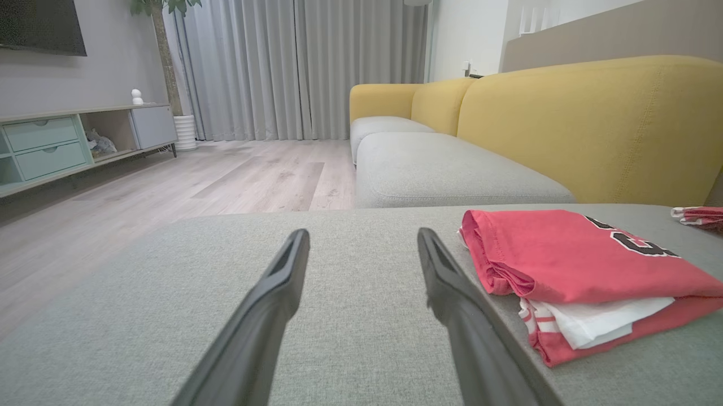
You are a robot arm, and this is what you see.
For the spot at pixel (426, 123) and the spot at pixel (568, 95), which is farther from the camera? The spot at pixel (426, 123) is the more distant one.
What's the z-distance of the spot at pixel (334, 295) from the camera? Looks like 0.265 m.
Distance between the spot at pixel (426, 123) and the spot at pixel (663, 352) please ~2.162 m
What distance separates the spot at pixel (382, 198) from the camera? Approximately 0.681 m.
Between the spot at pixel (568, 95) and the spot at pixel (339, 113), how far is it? My estimate is 3.032 m.
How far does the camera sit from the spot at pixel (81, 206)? The spot at pixel (81, 206) sits about 1.463 m away.
